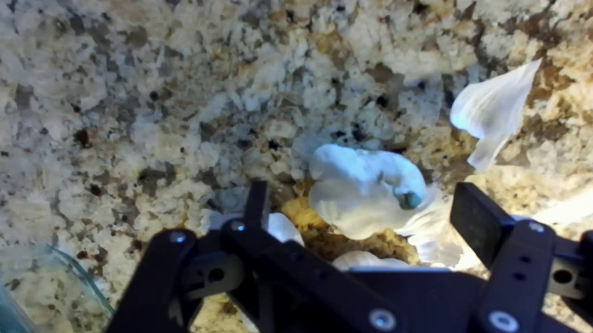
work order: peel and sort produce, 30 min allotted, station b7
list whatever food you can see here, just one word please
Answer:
garlic
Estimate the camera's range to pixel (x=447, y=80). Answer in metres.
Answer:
Roughly 0.165 m.
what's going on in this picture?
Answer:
a black gripper is over a speckled stone surface with what looks like garlic and some loose papery skin on it.
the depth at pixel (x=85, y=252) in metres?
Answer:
Roughly 0.193 m.
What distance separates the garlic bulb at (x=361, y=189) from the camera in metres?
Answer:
Roughly 0.137 m.
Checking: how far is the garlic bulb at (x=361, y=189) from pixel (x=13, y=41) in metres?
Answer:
Roughly 0.189 m.
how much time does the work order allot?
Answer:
30 min
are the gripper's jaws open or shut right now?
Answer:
open, with a gap between them
